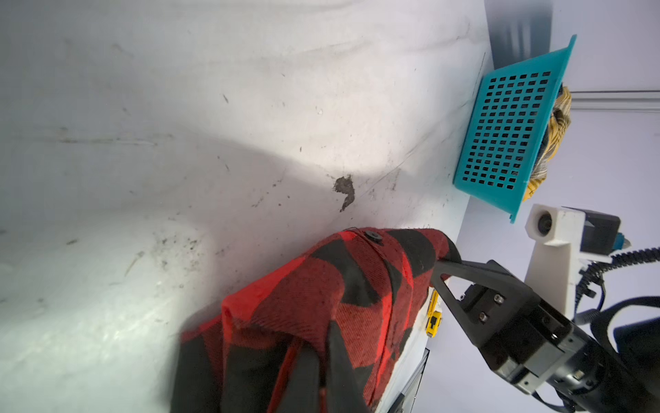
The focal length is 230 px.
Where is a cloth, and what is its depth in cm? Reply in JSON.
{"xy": [560, 118], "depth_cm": 46.9}
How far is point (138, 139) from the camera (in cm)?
8.2
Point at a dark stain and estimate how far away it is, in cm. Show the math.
Pixel: (344, 182)
Opposite edges: (340, 177), (348, 205)
Span in the image = sqrt((348 - 340)**2 + (205 - 177)**2) = 29 px
Real span ~ 2.4 cm
Depth = focal length * real span / span in the image = 230 * 2.4 / 29 = 19.0 cm
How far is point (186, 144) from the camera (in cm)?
9.4
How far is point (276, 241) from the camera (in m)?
0.143
